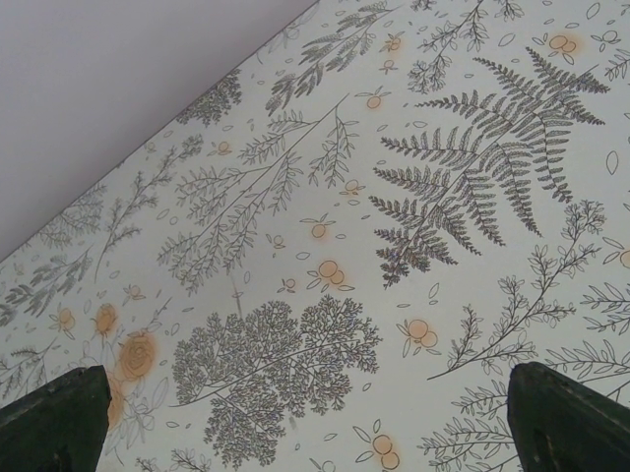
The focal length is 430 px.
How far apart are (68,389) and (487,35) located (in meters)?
0.28

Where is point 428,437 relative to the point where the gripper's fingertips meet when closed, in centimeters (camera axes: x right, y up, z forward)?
(5.8, -6.5, 11.6)

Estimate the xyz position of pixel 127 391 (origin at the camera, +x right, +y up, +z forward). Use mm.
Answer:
(-122, -101, 270)

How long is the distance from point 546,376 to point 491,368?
5.51 inches

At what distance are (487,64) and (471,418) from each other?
195mm

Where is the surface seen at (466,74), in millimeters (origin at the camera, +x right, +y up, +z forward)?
(89, 96, 253)

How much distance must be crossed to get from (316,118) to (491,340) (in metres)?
0.17

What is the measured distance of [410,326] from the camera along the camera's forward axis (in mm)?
227

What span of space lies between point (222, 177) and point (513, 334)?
0.20 meters

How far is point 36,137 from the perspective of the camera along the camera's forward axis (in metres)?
0.28

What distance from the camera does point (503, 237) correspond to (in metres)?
0.22

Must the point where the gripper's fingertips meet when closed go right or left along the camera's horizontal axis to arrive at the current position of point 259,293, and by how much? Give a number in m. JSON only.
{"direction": "left", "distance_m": 0.032}

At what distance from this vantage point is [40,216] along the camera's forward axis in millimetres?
332

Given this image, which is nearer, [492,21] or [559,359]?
[559,359]

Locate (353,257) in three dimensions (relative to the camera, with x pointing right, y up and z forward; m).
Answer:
(0.022, -0.012, 0.247)

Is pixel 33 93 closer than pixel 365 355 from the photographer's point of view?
No

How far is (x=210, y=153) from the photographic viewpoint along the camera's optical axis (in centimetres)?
29.8

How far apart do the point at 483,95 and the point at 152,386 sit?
267mm

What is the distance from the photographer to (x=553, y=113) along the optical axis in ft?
0.76

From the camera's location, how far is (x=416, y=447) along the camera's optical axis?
0.695 feet

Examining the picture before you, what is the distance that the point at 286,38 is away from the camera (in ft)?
0.99

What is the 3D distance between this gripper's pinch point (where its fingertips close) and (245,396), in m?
0.17

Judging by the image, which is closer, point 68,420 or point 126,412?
point 68,420

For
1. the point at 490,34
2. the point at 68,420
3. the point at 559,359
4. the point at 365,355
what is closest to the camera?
the point at 68,420

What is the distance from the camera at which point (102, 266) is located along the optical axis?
0.992ft

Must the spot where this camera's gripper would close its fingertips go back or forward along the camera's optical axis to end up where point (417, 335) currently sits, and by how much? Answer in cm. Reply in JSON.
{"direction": "forward", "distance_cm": 13.0}

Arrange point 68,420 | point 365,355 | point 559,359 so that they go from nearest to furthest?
point 68,420 → point 559,359 → point 365,355
